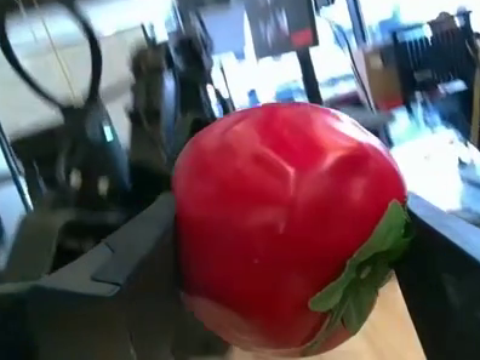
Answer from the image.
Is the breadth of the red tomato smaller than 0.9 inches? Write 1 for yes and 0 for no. 0
